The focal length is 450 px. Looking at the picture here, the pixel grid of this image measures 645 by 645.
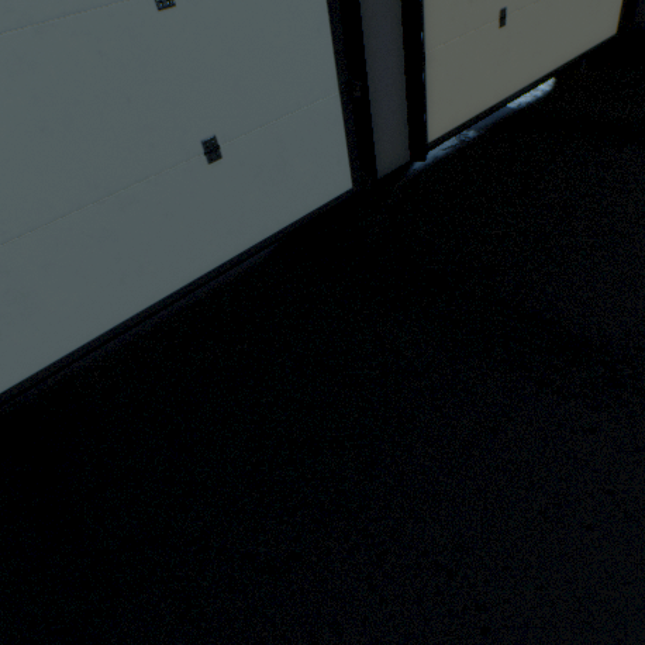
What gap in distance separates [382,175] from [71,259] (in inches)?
63.6

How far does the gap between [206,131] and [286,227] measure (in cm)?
59

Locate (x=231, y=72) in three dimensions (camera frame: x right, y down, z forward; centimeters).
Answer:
(-34, -93, 159)

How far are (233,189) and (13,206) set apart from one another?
0.79 m

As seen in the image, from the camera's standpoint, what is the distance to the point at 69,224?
142 centimetres

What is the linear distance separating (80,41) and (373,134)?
4.61 feet

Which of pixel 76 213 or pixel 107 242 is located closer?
pixel 76 213

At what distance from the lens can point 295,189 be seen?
2.01m

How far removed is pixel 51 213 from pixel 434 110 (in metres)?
2.00

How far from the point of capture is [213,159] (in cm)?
168

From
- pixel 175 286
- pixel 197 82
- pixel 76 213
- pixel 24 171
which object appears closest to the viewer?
pixel 24 171

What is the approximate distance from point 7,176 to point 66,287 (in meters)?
0.41

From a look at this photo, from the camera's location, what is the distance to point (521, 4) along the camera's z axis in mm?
2590

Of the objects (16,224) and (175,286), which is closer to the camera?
(16,224)

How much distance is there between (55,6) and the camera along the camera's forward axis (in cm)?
116

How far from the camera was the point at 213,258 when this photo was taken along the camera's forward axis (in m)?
1.87

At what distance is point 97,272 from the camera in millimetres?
1555

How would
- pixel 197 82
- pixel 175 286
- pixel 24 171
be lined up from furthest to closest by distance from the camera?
pixel 175 286, pixel 197 82, pixel 24 171

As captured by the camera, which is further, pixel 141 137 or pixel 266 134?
pixel 266 134

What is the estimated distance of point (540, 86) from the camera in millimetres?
3056

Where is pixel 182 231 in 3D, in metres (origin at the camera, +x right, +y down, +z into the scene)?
(-0.56, -0.37, 1.72)

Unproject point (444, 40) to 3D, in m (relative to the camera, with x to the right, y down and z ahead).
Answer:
(0.61, -1.46, 2.28)

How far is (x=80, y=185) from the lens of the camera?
4.58 ft
